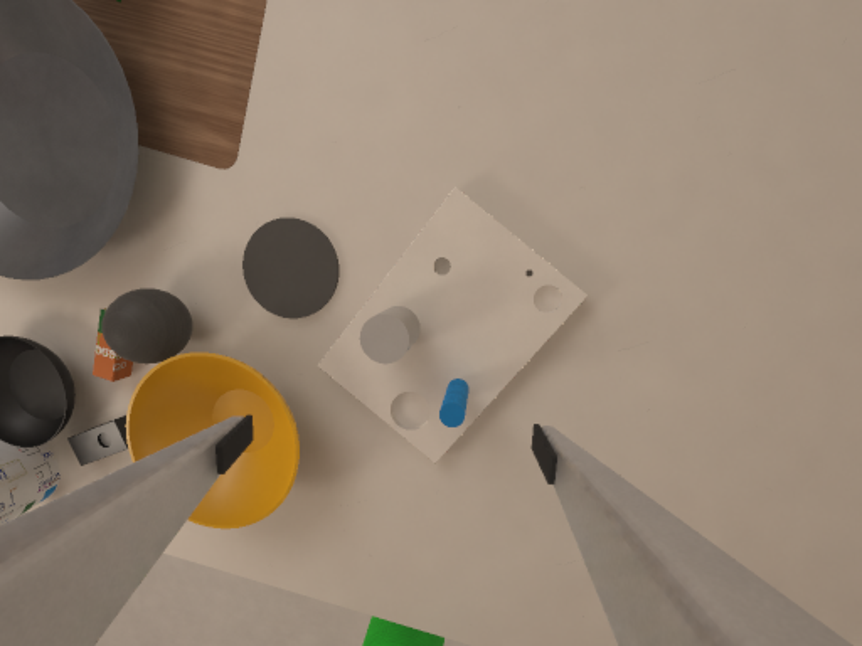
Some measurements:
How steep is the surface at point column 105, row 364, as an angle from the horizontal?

1°

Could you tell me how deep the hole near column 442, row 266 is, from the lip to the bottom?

8 mm

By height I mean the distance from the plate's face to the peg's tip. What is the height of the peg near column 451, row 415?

61 mm

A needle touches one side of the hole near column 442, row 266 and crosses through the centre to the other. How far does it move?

15 mm

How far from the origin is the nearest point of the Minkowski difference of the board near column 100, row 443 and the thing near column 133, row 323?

86 mm

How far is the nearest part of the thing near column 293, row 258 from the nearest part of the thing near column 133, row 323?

56 mm

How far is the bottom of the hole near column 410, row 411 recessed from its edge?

7 mm

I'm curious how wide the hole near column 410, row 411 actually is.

36 mm

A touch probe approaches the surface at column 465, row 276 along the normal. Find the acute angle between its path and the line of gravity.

0°

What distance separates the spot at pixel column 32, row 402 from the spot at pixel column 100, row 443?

89 mm

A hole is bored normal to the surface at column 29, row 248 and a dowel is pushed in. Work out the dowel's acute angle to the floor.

57°

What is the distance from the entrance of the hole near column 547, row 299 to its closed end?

5 mm

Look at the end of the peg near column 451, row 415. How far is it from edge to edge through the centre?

18 mm

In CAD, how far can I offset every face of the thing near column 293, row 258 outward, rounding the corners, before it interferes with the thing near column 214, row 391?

52 mm

